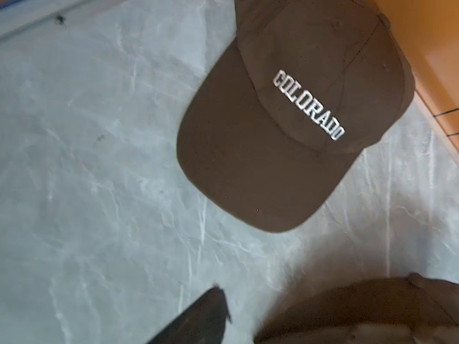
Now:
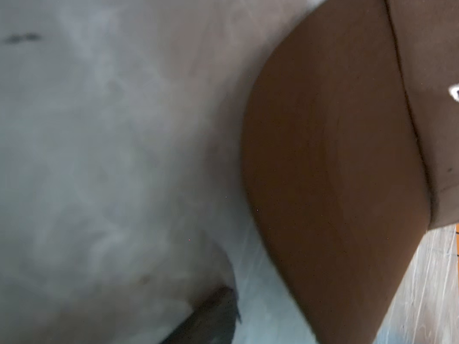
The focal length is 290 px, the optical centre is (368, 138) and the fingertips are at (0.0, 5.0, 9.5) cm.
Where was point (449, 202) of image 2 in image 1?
[306, 138]
